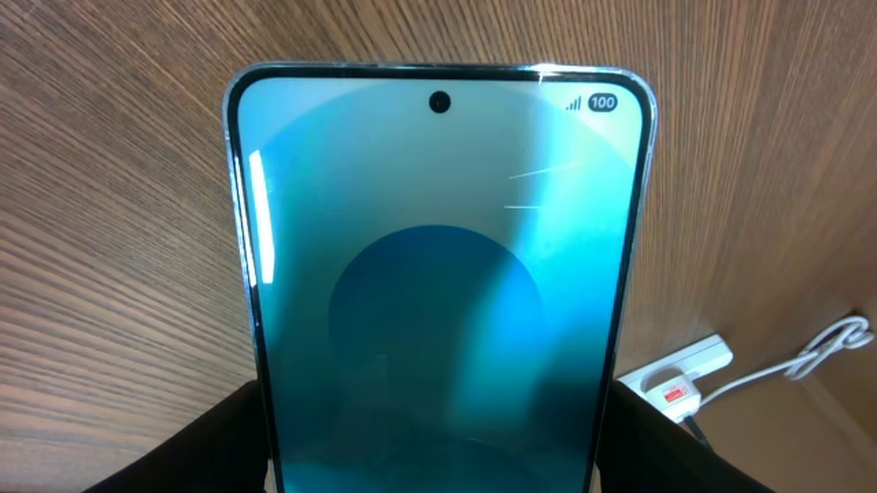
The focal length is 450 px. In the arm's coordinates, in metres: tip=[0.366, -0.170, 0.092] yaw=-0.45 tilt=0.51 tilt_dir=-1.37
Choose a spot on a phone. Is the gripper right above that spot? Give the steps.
Phone: at (440, 182)
Going straight down, the gripper lands at: (435, 404)
Error right in the picture ≈ 0.007 m
Error up in the picture ≈ 0.046 m
Picture right, in the arm's axes = (cos(yaw), sin(yaw)) = (cos(-0.45), sin(-0.45)) = (0.900, -0.435)
Picture up, in the arm's axes = (-sin(yaw), cos(yaw)) = (0.435, 0.900)
Move = error right × picture right + error up × picture up = 0.007 × (0.900, -0.435) + 0.046 × (0.435, 0.900) = (0.026, 0.038) m
New position = tip + move = (0.366, -0.170) + (0.026, 0.038) = (0.392, -0.132) m
Length of the move = √(0.026² + 0.038²) = 0.046 m
Lined up (within 0.02 m)? 0.046 ≥ 0.02, so no
